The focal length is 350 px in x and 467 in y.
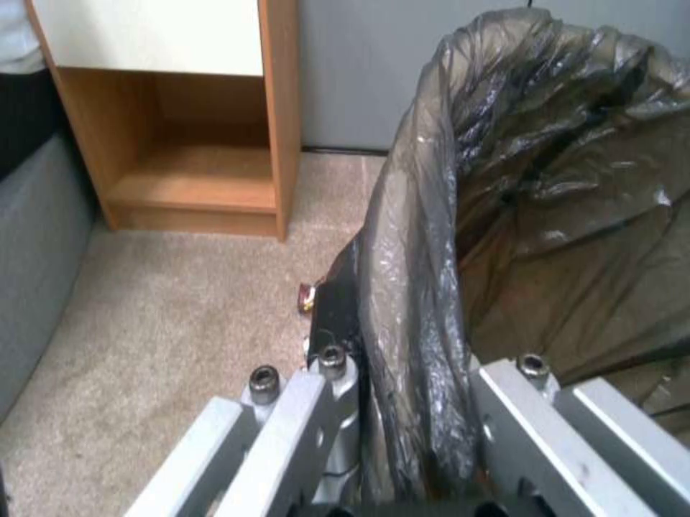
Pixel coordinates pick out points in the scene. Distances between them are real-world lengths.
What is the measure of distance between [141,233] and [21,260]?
0.253m

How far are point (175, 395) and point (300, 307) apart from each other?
236 millimetres

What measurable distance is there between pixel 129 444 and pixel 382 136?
0.785 m

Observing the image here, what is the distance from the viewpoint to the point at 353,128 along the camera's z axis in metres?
0.978

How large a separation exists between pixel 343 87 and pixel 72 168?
61.8 centimetres

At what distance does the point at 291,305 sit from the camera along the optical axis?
68.9 centimetres

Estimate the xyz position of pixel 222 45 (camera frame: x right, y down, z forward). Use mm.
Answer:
(-197, -260, 566)

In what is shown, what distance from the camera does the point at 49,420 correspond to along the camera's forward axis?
51.4 centimetres

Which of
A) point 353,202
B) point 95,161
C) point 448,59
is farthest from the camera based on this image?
point 353,202

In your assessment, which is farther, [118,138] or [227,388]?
[118,138]

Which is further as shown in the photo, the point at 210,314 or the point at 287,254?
the point at 287,254

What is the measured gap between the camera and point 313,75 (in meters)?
0.908

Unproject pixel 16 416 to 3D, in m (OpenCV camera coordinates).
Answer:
(-0.481, 0.170, 0.514)

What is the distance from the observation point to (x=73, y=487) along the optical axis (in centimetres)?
46.4

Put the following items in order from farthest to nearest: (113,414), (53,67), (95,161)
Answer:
(95,161) > (53,67) > (113,414)

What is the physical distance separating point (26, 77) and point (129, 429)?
45.8 cm

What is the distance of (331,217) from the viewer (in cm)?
85.5

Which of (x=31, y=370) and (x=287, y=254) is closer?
(x=31, y=370)

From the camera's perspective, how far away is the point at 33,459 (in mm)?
481

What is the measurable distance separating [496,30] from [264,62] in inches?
20.19

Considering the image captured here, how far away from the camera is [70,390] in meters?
0.545

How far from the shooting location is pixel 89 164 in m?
0.714

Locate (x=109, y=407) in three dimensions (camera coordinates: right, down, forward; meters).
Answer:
(-0.360, 0.168, 0.536)
